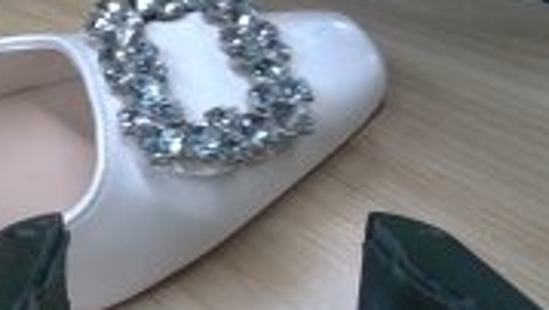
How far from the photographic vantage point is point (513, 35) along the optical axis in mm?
201

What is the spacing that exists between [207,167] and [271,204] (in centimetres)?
3.8

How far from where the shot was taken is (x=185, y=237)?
150 mm

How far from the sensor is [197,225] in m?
0.150

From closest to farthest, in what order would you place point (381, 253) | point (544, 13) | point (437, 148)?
point (381, 253) < point (437, 148) < point (544, 13)

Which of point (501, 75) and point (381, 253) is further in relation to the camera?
point (501, 75)

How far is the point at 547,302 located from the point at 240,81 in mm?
83

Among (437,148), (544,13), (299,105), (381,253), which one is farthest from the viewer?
(544,13)

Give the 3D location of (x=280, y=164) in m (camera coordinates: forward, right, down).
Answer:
(0.157, 0.001, 0.002)

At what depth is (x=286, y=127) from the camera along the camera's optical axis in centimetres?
14.6

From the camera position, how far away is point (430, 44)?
203 millimetres

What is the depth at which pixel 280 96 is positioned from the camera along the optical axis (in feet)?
0.483

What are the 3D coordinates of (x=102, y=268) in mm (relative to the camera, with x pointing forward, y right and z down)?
(145, -39, 25)

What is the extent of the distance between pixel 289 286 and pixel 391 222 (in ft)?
0.219

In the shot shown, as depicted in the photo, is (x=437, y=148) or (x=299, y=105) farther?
(x=437, y=148)

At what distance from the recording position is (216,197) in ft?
0.488

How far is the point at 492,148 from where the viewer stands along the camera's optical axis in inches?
7.08

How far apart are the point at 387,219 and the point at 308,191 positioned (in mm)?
76

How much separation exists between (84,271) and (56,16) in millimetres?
118

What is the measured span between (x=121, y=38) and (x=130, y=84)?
0.044 ft

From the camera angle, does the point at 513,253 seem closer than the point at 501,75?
Yes

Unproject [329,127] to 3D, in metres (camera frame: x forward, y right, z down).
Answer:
(0.165, 0.012, -0.006)

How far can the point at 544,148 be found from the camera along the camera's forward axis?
178 mm
